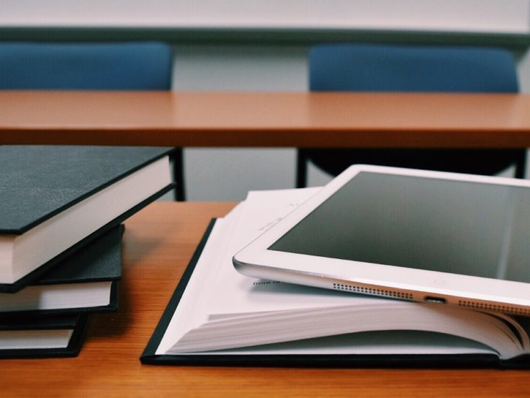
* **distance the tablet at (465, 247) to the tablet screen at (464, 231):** 21 millimetres.
